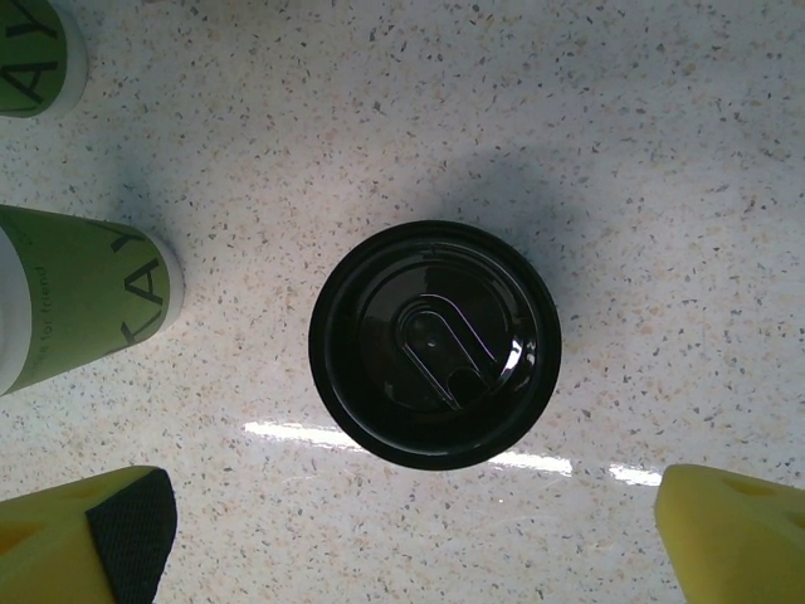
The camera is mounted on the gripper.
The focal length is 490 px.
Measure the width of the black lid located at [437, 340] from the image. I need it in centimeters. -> 9.0 centimeters, roughly.
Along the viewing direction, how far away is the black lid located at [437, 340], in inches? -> It's 7.5 inches away.
